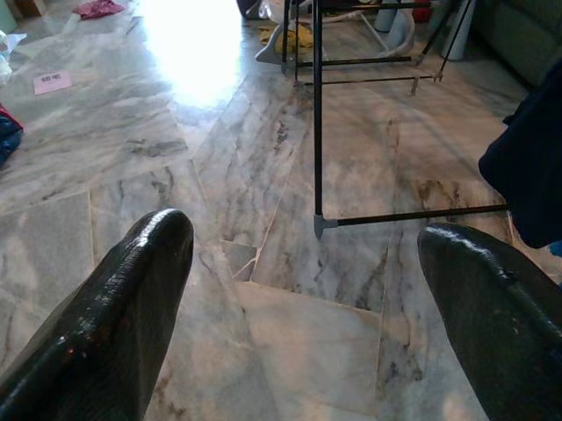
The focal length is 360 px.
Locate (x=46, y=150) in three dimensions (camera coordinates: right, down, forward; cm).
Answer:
(-73.6, -19.4, 109.2)

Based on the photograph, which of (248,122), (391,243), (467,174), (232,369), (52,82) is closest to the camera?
(232,369)

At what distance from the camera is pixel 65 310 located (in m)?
0.059

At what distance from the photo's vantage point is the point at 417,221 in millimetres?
924

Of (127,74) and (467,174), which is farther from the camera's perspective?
(127,74)

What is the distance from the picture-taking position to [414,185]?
0.998 m

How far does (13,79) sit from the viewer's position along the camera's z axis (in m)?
1.326

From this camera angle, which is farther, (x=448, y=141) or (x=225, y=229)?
(x=448, y=141)

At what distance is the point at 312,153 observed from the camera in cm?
108.0

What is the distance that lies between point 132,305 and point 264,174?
0.972m

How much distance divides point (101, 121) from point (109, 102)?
0.106m

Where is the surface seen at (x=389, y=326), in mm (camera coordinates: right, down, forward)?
(228, 246, 759)

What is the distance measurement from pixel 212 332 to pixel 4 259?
0.563 m

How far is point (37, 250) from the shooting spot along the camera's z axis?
0.878m

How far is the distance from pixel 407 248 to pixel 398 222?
3.18 inches

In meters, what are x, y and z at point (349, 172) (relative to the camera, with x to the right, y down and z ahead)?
(0.194, -0.117, 1.030)

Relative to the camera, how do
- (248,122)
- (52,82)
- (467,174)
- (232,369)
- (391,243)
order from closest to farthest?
1. (232,369)
2. (391,243)
3. (467,174)
4. (248,122)
5. (52,82)

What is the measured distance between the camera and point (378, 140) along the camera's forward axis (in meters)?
1.115

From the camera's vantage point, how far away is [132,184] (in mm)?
1003

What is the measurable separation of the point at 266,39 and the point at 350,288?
1145 mm

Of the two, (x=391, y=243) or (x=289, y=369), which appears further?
(x=391, y=243)

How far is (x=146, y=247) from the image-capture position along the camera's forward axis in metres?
0.075

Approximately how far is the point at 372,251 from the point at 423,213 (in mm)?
169
